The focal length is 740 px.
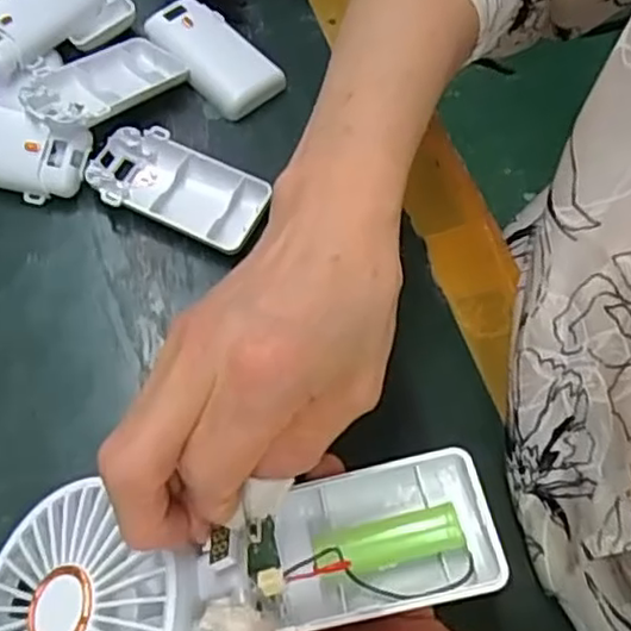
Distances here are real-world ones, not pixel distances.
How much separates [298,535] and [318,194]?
11.7 cm

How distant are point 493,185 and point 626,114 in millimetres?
1154

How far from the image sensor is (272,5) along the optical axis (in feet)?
1.493

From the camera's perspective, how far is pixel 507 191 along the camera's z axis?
1361mm

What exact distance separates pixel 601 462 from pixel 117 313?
220 mm

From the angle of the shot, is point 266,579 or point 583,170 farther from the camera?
point 583,170

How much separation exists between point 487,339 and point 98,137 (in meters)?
0.233

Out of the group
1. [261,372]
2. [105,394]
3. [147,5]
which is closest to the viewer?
[261,372]

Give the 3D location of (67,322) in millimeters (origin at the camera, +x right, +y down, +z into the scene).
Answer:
(-121, 3, 353)

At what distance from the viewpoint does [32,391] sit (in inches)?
13.27

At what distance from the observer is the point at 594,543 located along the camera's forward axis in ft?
0.866

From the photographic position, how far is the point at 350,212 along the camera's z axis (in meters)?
0.246

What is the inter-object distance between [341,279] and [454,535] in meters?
0.090

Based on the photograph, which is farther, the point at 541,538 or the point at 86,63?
the point at 86,63

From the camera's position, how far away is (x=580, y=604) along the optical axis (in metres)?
0.297

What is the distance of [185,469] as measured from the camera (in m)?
0.225

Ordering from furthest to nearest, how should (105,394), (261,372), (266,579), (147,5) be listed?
(147,5) → (105,394) → (266,579) → (261,372)

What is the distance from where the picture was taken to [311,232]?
244 mm

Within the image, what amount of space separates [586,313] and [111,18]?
0.330m

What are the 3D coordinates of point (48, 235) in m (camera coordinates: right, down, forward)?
(-0.141, -0.043, 0.378)

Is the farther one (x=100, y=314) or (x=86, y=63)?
(x=86, y=63)

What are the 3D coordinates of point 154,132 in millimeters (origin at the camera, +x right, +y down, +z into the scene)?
(-88, -100, 389)

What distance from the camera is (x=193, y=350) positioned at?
0.220 meters
